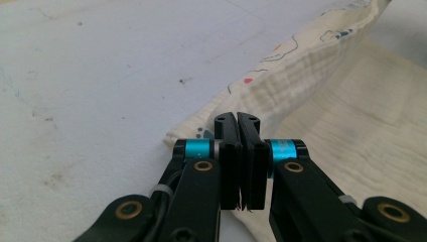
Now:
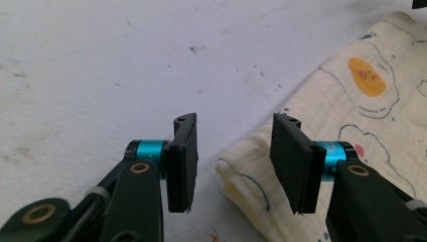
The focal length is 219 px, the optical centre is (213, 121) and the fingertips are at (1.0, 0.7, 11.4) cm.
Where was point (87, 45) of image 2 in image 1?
[97, 89]
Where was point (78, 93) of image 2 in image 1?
[93, 128]
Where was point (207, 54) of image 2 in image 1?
[194, 84]
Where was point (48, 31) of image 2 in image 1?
[67, 81]
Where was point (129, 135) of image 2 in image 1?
[135, 157]
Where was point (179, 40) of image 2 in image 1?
[170, 75]
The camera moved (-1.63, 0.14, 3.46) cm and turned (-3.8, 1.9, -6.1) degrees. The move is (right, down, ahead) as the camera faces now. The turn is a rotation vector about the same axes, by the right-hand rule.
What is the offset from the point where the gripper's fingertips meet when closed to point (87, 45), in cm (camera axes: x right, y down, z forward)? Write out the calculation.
Match in image 1: (97, 89)
Lens distortion: small
Without the rotation = (97, 89) rotated by (3.8, -1.9, 6.1) degrees = (91, 60)
Shift in y = 60 − 45 = 15 px
Pixels from centre = 60 − 121 = -61 px
Depth = (focal length × move down − pixels from centre × move ahead) ÷ shift = (219 × 0.14 − (-61) × 3.46) ÷ 15 = (30.66 − (-211.06)) ÷ 15 = 241.72 ÷ 15 = 16.1 cm
Right of the camera = (x − centre x) × depth ÷ focal length = (87 − 213) × 16.1 ÷ 219 = -9.3 cm
Down from the camera = (y − centre y) × depth ÷ focal length = (45 − 121) × 16.1 ÷ 219 = -5.6 cm
Offset = (right, down, depth) − fingertips = (-9.3, -5.6, 16.1) − (1.0, 0.7, 11.4) = (-10.3, -6.3, 4.7) cm
Between the fingers? no
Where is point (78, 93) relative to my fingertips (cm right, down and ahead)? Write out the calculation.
Match in image 1: (93, 128)
Lens distortion: small
Without the rotation = (93, 128) rotated by (3.8, -1.9, 6.1) degrees = (84, 100)
Shift in y = 100 − 93 = 7 px, too small to triangulate
Depth by eye ≈ 13.5 cm
Right of the camera = (x − centre x) × depth ÷ focal length = (78 − 213) × 13.5 ÷ 219 = -8.3 cm
Down from the camera = (y − centre y) × depth ÷ focal length = (93 − 121) × 13.5 ÷ 219 = -1.7 cm
Offset = (right, down, depth) − fingertips = (-8.3, -1.7, 13.5) − (1.0, 0.7, 11.4) = (-9.3, -2.4, 2.1) cm
Between the fingers? no
